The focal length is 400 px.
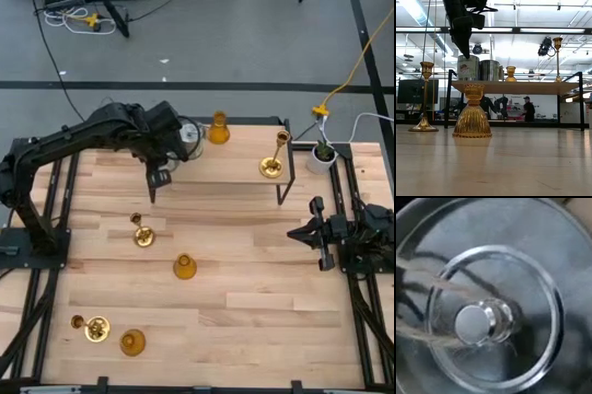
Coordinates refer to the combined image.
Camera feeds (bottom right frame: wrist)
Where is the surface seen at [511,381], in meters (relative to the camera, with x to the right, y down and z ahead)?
(0.006, 0.026, 0.125)

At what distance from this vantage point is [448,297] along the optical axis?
0.13 meters

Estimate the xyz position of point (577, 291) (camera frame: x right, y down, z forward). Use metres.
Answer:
(0.024, -0.001, 0.115)

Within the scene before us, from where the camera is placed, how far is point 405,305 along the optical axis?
0.448ft

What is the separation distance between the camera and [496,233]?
0.404ft

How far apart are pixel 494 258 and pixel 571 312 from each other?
0.092 ft

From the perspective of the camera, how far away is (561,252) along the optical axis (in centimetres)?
11.6

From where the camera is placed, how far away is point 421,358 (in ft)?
0.46

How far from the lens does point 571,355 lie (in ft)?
0.39

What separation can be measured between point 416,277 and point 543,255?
0.04m

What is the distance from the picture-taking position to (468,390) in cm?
13.3

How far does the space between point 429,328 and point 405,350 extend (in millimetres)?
14

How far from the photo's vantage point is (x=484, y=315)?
0.12 metres

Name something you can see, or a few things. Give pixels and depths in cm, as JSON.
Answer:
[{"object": "silvery holders", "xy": [494, 309], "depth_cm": 11.8}]

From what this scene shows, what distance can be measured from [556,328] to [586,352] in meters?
0.01
